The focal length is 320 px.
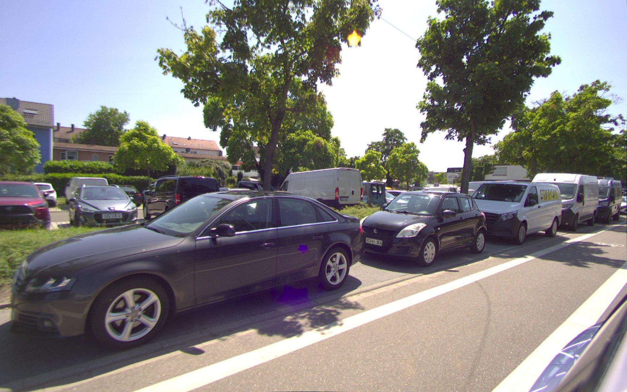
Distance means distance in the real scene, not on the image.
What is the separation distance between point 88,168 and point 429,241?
33.2m

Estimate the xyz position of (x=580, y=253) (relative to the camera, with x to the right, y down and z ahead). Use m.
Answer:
(6.90, 1.51, 8.25)

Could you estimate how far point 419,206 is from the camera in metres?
8.58

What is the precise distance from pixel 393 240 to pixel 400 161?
158 feet

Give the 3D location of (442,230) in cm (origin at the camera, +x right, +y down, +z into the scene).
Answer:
(276, 76, 674)

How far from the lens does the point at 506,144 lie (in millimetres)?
18708

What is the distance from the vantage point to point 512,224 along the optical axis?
9.40m

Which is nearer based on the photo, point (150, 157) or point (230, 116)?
point (230, 116)

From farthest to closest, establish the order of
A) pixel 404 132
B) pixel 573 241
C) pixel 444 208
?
pixel 404 132, pixel 573 241, pixel 444 208

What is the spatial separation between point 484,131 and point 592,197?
604 centimetres

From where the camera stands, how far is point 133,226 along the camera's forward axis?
4.03m

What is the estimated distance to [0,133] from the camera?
71.4 ft

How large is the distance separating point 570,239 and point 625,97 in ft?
63.0

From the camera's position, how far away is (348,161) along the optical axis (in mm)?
69132

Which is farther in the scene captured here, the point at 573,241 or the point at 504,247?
the point at 573,241

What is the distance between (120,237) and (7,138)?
2691 centimetres

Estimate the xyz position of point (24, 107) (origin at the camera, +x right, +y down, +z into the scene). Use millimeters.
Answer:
(-31480, -9010, 35900)

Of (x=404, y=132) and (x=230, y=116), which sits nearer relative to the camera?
(x=230, y=116)

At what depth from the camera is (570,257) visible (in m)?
7.78

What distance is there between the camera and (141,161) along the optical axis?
2903cm

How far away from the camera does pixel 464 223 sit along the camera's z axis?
7.17 meters

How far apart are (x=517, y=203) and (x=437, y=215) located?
4561 mm

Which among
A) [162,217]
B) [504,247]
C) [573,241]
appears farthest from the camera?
[573,241]
